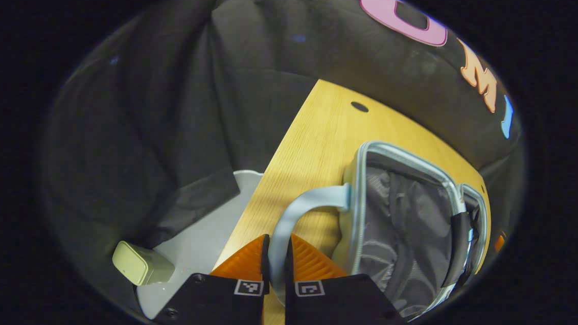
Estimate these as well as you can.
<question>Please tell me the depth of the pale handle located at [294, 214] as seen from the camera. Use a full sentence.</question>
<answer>By my estimate, the pale handle located at [294, 214] is 13.3 cm from the camera.</answer>
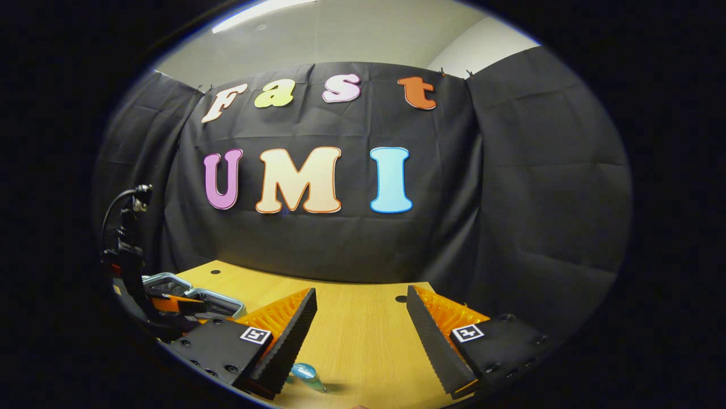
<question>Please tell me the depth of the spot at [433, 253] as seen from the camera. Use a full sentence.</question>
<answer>By my estimate, the spot at [433, 253] is 82.0 cm from the camera.</answer>
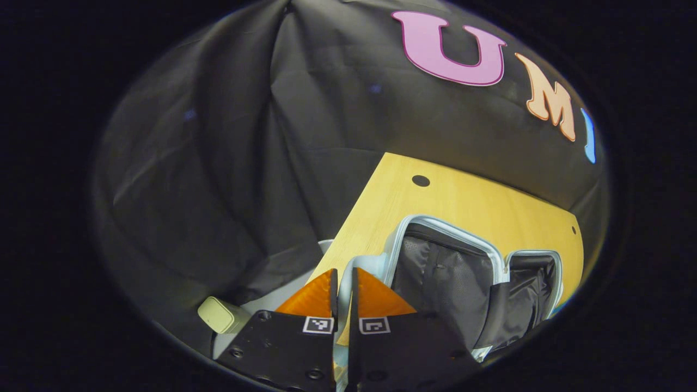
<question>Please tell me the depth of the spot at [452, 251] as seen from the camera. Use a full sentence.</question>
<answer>By my estimate, the spot at [452, 251] is 24.4 cm from the camera.</answer>
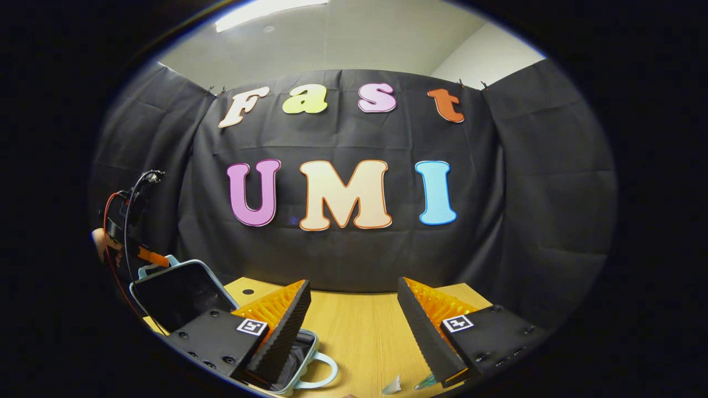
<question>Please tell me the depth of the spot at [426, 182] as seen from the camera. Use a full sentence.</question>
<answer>By my estimate, the spot at [426, 182] is 74.3 cm from the camera.</answer>
